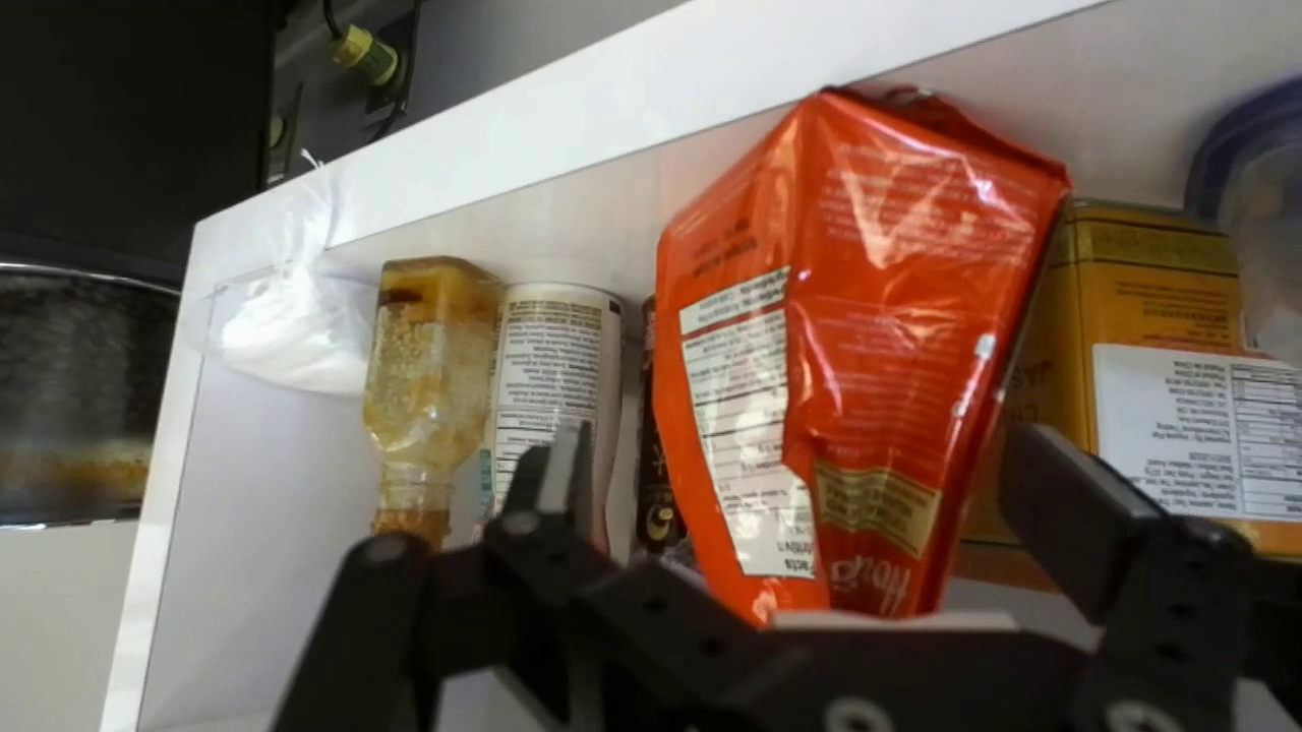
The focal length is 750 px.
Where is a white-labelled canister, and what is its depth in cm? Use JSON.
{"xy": [559, 375], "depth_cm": 31.6}
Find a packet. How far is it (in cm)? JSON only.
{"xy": [875, 263], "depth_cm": 16.4}
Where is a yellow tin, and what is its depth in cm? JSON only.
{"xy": [1149, 273], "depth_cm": 20.1}
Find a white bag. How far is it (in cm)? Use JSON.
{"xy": [300, 330], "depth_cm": 32.0}
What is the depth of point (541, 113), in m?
0.23
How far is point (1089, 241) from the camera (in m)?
0.20
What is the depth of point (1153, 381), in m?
0.20
